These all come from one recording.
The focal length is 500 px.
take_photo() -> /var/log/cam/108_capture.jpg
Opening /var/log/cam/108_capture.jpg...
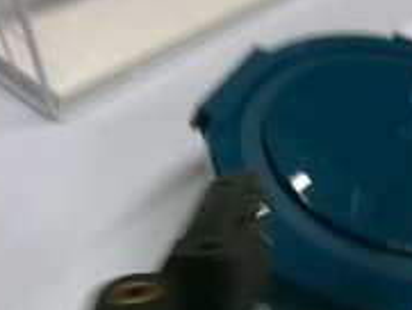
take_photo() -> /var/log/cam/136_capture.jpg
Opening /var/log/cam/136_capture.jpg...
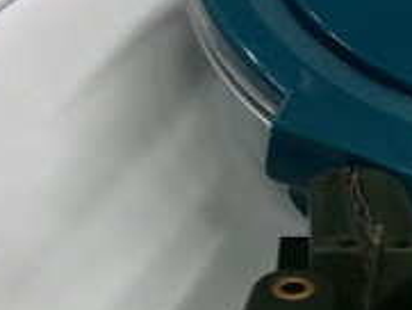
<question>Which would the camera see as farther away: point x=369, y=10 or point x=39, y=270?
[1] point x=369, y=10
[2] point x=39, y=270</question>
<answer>[2] point x=39, y=270</answer>
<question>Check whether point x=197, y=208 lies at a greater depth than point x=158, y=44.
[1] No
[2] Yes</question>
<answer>[1] No</answer>
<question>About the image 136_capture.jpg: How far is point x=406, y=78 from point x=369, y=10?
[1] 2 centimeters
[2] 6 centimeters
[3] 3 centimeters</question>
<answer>[1] 2 centimeters</answer>
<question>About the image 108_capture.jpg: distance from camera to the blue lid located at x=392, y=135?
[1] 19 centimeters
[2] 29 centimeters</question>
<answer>[1] 19 centimeters</answer>
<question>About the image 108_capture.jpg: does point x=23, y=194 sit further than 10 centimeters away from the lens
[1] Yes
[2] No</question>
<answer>[1] Yes</answer>
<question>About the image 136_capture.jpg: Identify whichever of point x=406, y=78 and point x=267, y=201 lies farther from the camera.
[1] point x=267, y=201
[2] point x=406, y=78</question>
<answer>[1] point x=267, y=201</answer>
